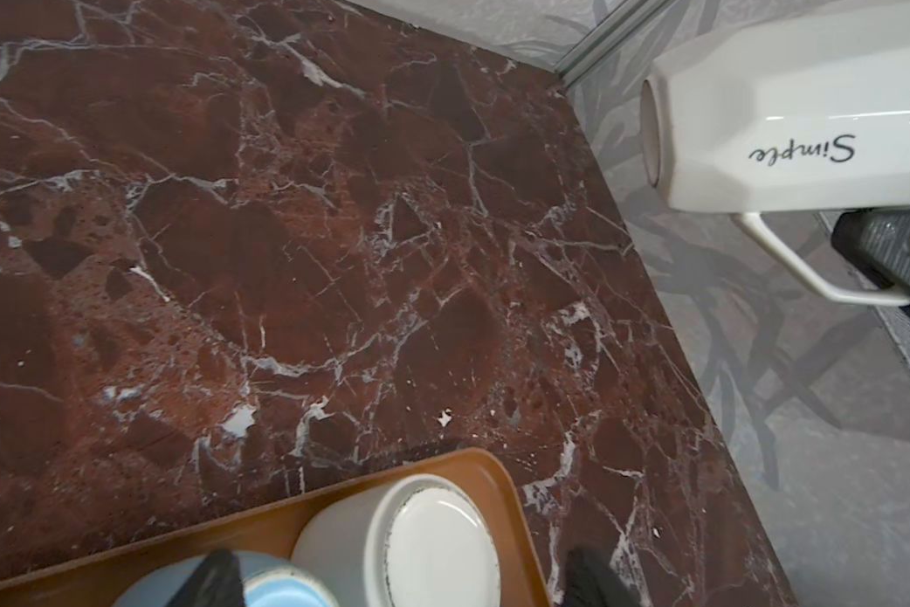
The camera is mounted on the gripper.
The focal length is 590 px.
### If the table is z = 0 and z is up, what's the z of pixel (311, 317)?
~0 mm

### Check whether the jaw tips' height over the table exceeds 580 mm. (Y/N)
N

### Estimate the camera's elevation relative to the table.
~325 mm

